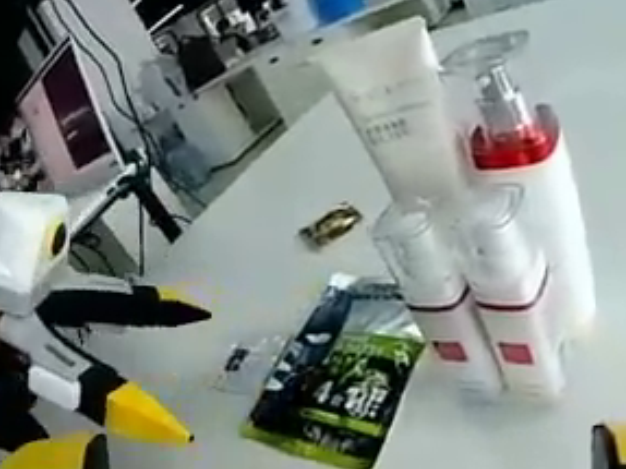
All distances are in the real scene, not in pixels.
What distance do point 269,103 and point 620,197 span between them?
3409mm

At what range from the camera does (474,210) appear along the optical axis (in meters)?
0.164

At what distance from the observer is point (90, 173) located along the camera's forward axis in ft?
2.378

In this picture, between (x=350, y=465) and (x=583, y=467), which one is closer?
(x=583, y=467)

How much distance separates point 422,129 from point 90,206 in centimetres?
57.3

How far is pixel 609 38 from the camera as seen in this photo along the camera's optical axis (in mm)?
525

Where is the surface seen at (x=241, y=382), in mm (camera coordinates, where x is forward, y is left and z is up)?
(345, 58, -116)

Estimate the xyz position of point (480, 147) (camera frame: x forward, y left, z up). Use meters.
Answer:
(0.184, -0.071, 0.037)

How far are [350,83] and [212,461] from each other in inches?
10.14

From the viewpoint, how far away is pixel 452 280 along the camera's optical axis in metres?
0.181

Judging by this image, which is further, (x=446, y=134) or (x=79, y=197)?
(x=79, y=197)

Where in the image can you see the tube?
[395,114]

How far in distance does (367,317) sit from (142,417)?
0.173 meters

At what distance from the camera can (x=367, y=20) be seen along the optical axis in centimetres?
264.7

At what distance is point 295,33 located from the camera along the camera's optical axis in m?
2.864

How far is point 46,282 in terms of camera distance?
0.260 meters

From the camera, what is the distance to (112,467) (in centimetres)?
33.1

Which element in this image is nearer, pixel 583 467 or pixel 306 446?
pixel 583 467
